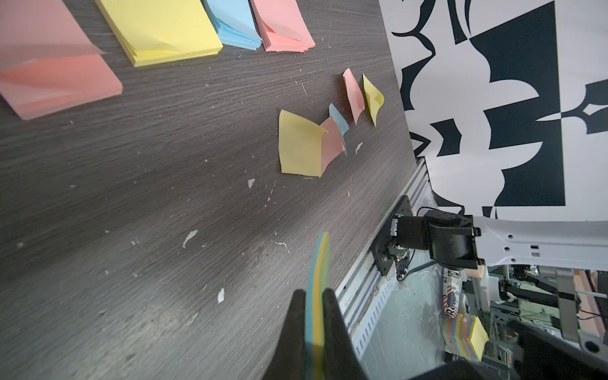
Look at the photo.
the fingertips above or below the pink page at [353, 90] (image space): below
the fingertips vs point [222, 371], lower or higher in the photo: higher
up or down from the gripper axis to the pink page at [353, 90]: up
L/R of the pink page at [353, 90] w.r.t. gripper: right
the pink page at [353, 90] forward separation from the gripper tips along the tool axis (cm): 35.3
